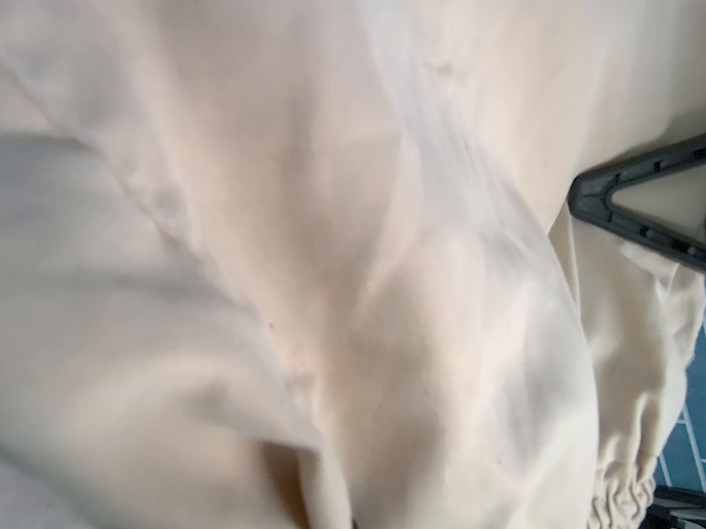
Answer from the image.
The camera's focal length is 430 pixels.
**Question:** What is the depth value of the spot at pixel (279, 40), in centimeters? Just the number.
**Answer:** 7.6

**Question:** is the spot at pixel (505, 112) more distant from the lens than the spot at pixel (419, 265)
Return a boolean.
**Answer:** true

**Question:** distance camera the spot at pixel (612, 212)
(Unit: centimeters) Just the number.
**Answer:** 18.4

**Question:** Based on this photo, what's the distance between the spot at pixel (683, 472) and the spot at pixel (229, 71), in centimeters? Just the number.
**Answer:** 84.0

**Question:** How far apart are the spot at pixel (612, 212) and the spot at pixel (331, 173) in real space, point to point, in centimeters? Just the number.
**Answer:** 14.9

**Question:** i need the depth for the spot at pixel (683, 472)
(Unit: centimeters) Just the number.
**Answer:** 65.7

**Question:** Please determine how far apart the spot at pixel (505, 112) and the spot at pixel (279, 40) are. (Unit: centimeters) Just the number.
**Answer:** 10.7

